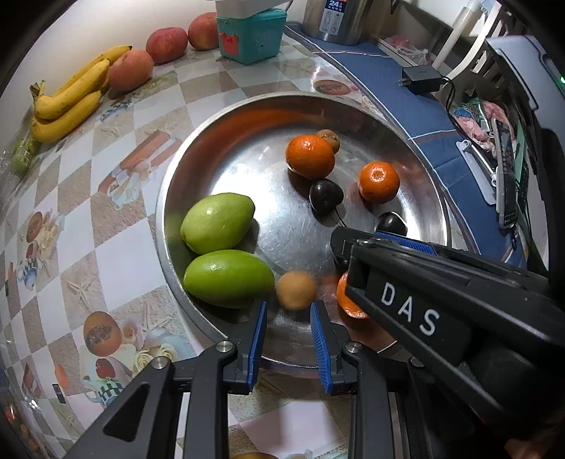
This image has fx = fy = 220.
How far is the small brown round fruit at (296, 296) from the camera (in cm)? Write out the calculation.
Actual span ≈ 2.7 cm
Edges: (296, 271), (296, 310)
Span in the image = 310 - 271 = 39 px
Distance = focal length · actual span / span in the image = 220 · 2.7 / 39 = 15.2 cm
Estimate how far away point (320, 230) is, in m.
0.169
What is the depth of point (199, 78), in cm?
20.2
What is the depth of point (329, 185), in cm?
15.6
